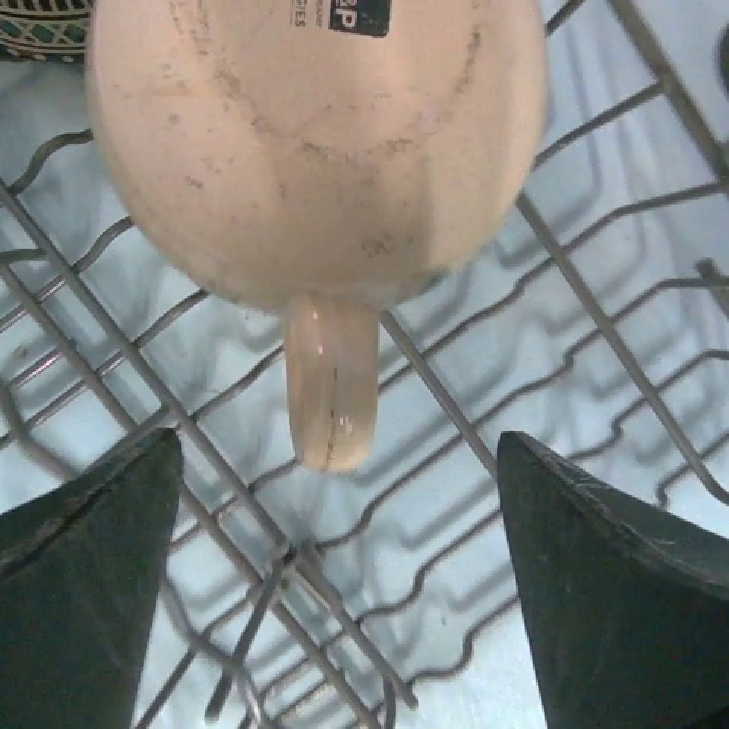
<question>Tell me: right or left, which direction moves the gripper away from the green bowl at <47, 37>?</question>
<answer>Right.</answer>
<question>To get the green bowl at <47, 37> over to the tan mug at <319, 128>, would it have to go right or left in the image?</question>
<answer>Right.</answer>
<question>Which way, closer to the camera or farther from it, must the green bowl at <47, 37> be carried to arrive at the tan mug at <319, 128>?</question>
<answer>Closer.</answer>
